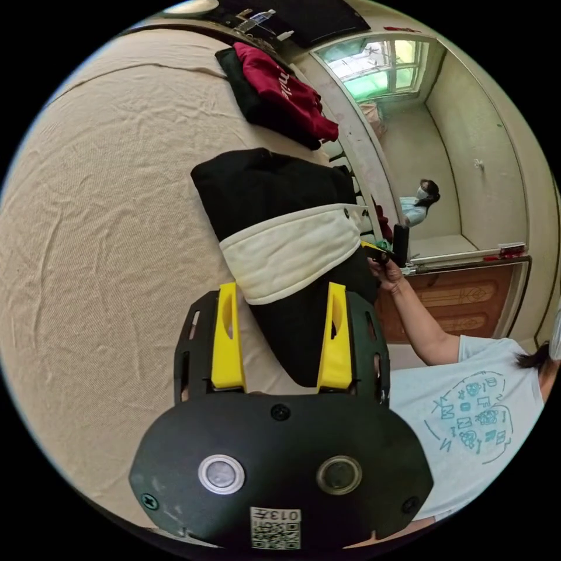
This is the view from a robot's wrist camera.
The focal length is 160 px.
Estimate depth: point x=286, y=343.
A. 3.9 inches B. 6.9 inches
B. 6.9 inches
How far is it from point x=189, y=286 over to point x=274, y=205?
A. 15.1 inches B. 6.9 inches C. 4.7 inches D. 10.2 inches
C. 4.7 inches
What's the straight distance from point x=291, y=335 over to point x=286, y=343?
0.5 inches
